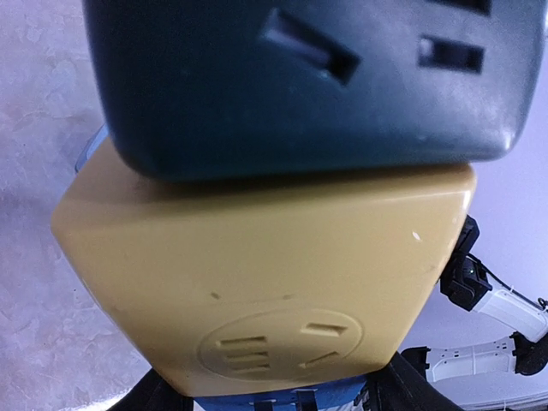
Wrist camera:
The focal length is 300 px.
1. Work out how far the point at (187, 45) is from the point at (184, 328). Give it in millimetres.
around 41 mm
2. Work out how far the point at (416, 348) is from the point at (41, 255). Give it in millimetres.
around 663 mm
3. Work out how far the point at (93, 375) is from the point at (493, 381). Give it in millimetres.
around 944 mm
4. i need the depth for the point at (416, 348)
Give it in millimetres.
around 551 mm
